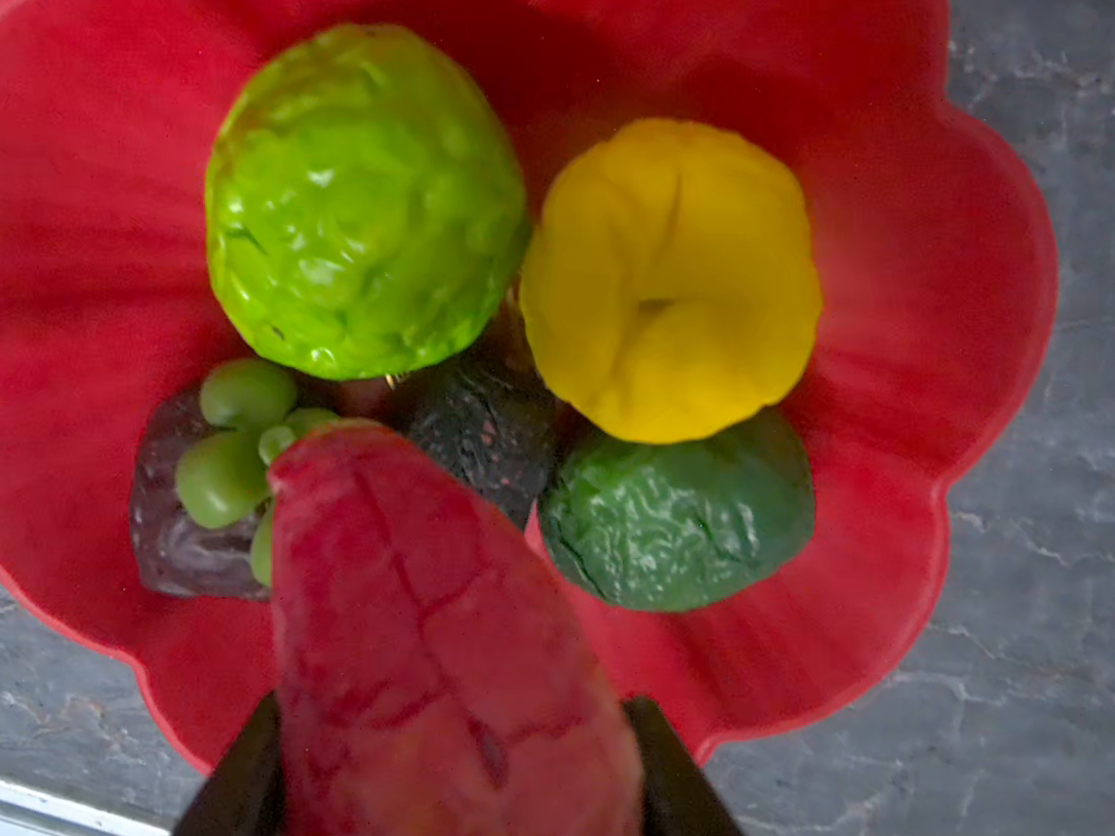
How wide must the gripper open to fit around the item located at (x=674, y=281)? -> A grasp on the item located at (x=674, y=281) requires a jaw opening of about 6 centimeters.
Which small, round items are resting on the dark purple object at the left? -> Green grape-like balls
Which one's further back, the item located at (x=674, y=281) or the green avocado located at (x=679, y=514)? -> Of the item located at (x=674, y=281) and the green avocado located at (x=679, y=514), the one sitting further away is the green avocado.
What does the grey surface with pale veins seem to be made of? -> Stone or a marble-like material
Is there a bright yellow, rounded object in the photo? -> Yes, there is a bright yellow, rounded object.
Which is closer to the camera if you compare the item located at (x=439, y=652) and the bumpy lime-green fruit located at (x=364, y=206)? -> Between the item located at (x=439, y=652) and the bumpy lime-green fruit located at (x=364, y=206), the one more in the foreground is the item located at (x=439, y=652).
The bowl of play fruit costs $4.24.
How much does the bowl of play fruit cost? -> The bowl of play fruit costs $4.24.
